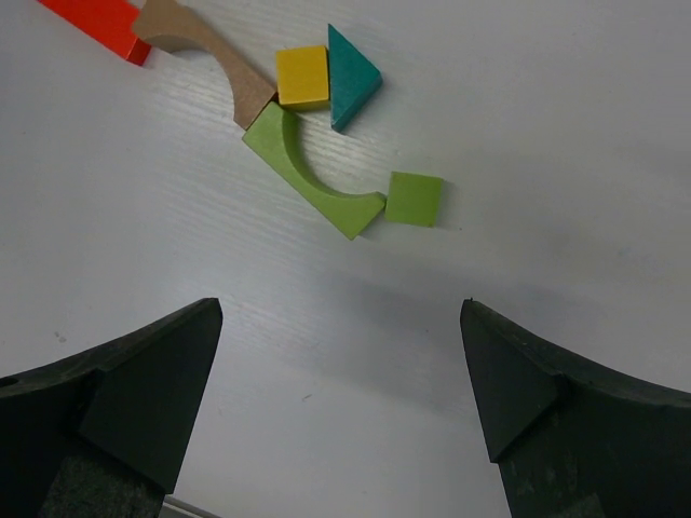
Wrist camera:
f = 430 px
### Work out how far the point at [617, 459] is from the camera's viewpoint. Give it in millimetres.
Roughly 62 mm.

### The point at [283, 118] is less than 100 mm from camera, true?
no

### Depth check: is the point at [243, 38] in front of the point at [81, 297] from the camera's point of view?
yes

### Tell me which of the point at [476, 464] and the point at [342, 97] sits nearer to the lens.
It's the point at [342, 97].

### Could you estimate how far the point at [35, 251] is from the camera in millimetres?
It's 259 mm away.

